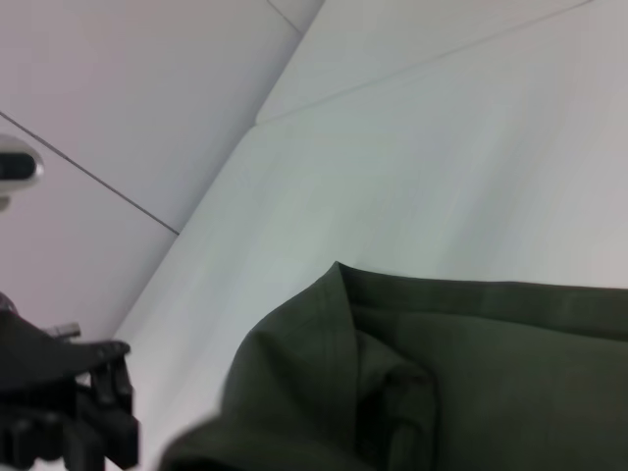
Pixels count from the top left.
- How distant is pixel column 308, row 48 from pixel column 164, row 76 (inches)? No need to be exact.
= 9
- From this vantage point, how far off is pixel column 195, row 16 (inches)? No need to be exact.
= 35
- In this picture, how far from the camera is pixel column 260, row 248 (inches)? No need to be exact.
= 25
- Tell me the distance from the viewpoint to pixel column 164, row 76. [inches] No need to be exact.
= 34
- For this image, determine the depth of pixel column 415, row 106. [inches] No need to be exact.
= 21
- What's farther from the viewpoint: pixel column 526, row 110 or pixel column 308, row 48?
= pixel column 308, row 48
